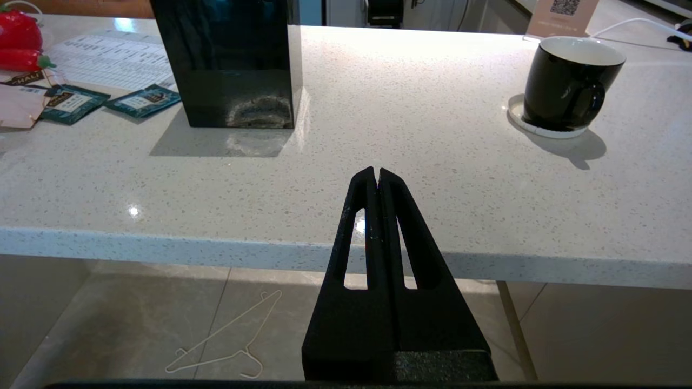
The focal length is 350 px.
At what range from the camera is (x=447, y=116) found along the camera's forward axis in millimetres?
471

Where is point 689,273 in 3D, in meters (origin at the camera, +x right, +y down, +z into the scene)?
(0.302, 0.065, 0.306)

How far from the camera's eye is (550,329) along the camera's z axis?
0.989 meters

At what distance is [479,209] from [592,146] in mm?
206

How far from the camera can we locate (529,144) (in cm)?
42.6

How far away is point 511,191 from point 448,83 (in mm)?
252

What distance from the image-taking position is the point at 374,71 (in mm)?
577

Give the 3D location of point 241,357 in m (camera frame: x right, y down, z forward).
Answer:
(-0.317, 0.485, 1.066)

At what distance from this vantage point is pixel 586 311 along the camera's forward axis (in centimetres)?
84.6

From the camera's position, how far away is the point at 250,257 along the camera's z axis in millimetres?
313

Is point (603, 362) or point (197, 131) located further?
point (603, 362)

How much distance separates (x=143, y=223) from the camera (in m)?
0.313

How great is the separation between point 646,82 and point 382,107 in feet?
1.448

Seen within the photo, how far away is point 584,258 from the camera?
0.301 meters

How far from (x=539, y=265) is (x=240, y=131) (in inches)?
13.81

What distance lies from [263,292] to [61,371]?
61.7cm

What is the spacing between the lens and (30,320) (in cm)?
103.3

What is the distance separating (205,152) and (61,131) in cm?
17.6

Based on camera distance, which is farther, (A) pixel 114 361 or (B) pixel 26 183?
(A) pixel 114 361

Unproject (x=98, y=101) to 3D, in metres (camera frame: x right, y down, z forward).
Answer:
(-0.316, -0.125, 0.445)

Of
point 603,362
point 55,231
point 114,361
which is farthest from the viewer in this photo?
point 114,361

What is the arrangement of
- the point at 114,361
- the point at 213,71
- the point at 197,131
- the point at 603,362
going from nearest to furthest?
the point at 213,71, the point at 197,131, the point at 603,362, the point at 114,361

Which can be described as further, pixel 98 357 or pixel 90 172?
pixel 98 357
